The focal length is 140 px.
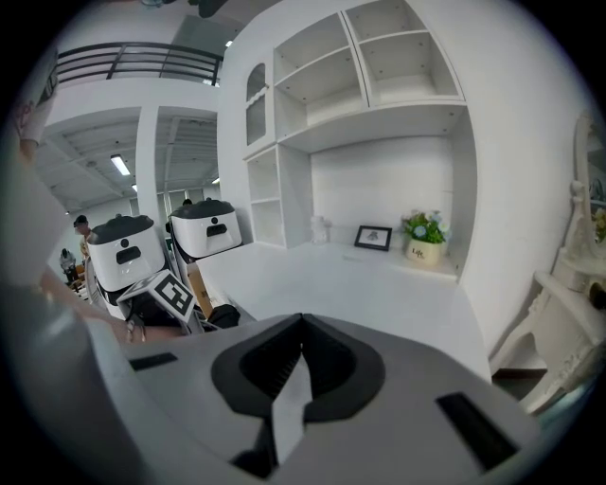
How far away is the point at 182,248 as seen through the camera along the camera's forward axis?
0.872 metres

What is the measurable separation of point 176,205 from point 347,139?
684.2 centimetres

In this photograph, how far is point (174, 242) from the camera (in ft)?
2.991

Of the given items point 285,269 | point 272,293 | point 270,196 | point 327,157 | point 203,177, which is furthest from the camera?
point 203,177

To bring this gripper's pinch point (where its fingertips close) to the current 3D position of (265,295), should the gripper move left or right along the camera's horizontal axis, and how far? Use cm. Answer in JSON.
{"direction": "left", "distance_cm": 9.7}

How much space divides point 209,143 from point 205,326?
3.785 meters

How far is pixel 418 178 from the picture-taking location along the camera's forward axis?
0.461 metres

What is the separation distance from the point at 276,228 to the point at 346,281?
2.281 feet

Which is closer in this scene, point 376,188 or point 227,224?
point 376,188

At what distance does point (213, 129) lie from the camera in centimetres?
194.1

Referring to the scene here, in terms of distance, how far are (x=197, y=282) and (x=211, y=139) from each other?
319.8cm

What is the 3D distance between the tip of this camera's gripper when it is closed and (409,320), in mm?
264

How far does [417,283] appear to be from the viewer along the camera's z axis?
330 mm

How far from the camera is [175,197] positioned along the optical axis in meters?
4.422

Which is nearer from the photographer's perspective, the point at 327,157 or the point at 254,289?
the point at 254,289

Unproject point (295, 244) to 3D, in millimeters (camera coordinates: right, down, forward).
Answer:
(-51, 7, 739)

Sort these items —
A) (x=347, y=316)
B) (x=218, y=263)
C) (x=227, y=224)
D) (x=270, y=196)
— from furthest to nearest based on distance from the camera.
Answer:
(x=227, y=224) → (x=270, y=196) → (x=218, y=263) → (x=347, y=316)

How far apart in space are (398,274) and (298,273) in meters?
0.315

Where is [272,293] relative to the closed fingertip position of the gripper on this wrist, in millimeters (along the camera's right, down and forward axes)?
(-81, 78, 253)

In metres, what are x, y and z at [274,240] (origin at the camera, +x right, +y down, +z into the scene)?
(-0.189, -0.020, 0.838)

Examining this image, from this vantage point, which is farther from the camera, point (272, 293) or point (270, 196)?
point (270, 196)

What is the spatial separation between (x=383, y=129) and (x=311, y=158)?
0.424 metres

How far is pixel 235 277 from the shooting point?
45.2 cm

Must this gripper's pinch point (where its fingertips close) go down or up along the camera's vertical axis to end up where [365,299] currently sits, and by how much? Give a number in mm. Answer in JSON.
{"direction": "down", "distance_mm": 78}

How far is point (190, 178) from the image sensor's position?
4.065m

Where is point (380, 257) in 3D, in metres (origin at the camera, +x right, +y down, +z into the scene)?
(0.284, 0.052, 0.506)

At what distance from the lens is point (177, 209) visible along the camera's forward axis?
33.81 inches
